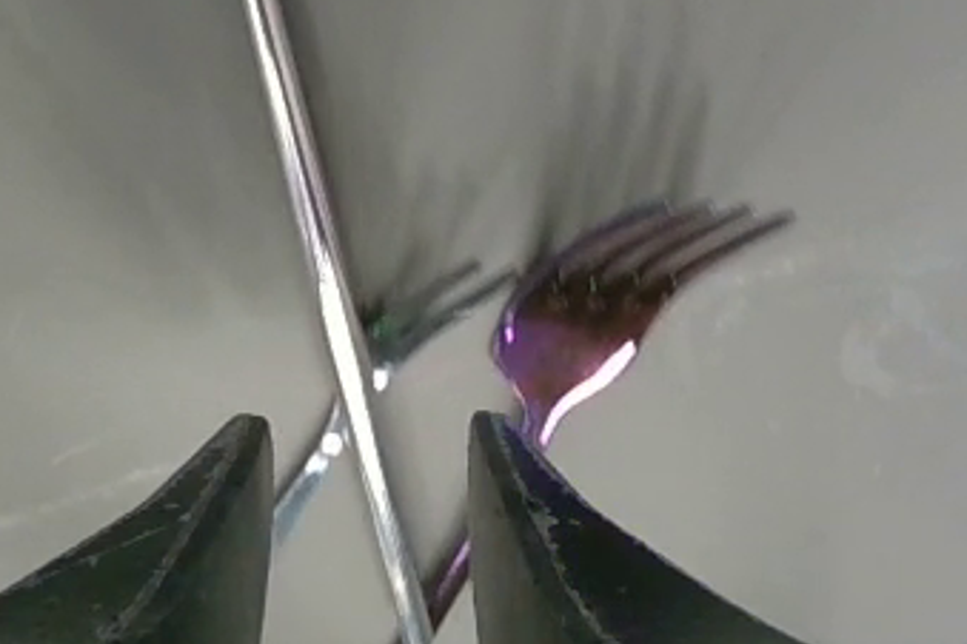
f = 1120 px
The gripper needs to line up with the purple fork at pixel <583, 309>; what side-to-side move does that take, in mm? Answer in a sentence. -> The lateral offset of the purple fork at pixel <583, 309> from the gripper fingertips is 31 millimetres right.
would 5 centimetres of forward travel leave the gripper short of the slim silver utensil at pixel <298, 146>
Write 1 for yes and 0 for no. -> 0
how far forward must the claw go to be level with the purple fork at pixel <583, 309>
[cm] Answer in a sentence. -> The purple fork at pixel <583, 309> lies ahead of the gripper tips, along the gripper axis, by 2.3 centimetres.
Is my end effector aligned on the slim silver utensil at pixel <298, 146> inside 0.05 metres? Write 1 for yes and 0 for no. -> 1
